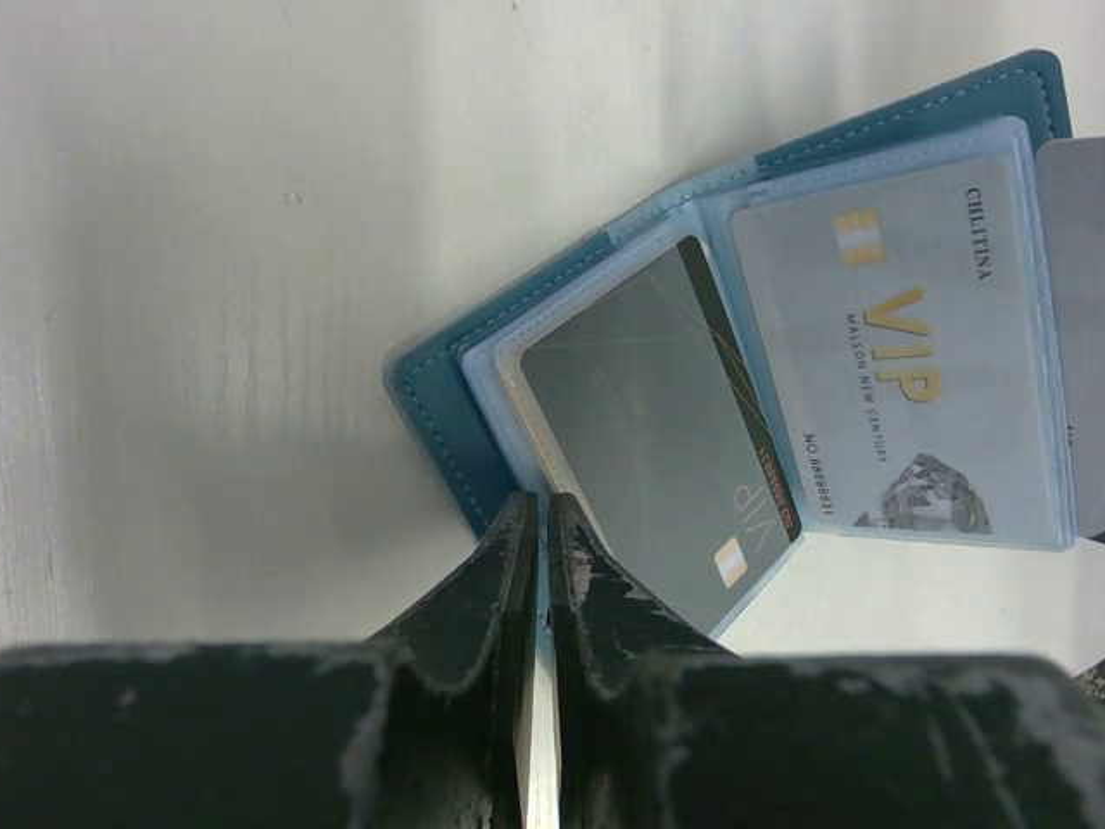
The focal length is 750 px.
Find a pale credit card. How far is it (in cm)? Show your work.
Location: (888, 259)
Endpoints: (779, 396), (1034, 340)
Size in pixels = sqrt((1034 - 779)**2 + (396 - 340)**2) = 261 px
Physical size ~ 5.3 cm
Depth = focal length * physical size / size in pixels = 750 * 5.3 / 261 = 15.2 cm
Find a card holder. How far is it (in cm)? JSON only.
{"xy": [1016, 87], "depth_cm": 13.7}
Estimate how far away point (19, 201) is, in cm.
10.2
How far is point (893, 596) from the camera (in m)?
0.24
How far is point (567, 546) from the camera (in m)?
0.11
